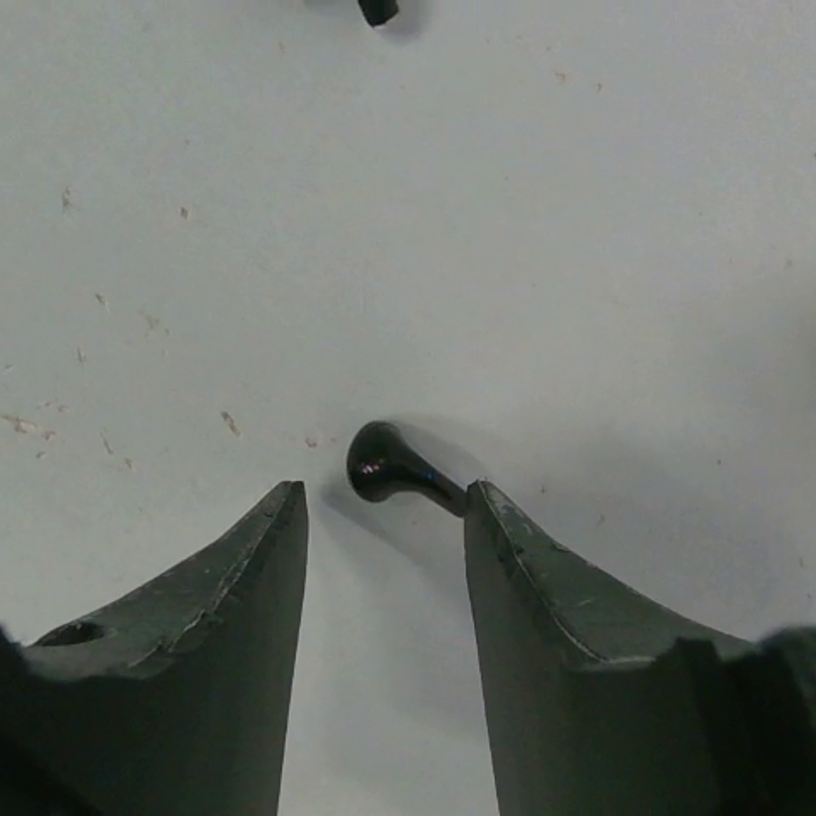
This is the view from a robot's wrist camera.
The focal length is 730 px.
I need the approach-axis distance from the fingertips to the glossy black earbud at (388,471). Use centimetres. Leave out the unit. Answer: 0.8
